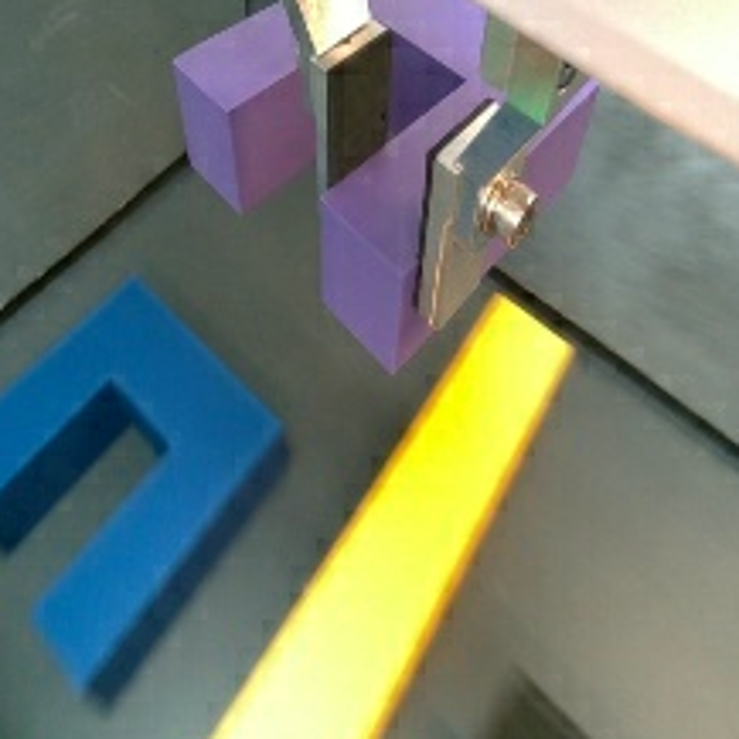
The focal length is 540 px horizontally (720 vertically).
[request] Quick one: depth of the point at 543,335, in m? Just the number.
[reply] 0.244
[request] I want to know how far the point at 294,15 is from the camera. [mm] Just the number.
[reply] 135
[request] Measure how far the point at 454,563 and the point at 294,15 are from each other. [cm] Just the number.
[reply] 14.5
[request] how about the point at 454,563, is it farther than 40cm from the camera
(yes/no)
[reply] no
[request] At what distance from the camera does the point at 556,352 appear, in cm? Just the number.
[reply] 24.1
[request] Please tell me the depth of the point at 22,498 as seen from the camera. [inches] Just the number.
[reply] 8.5
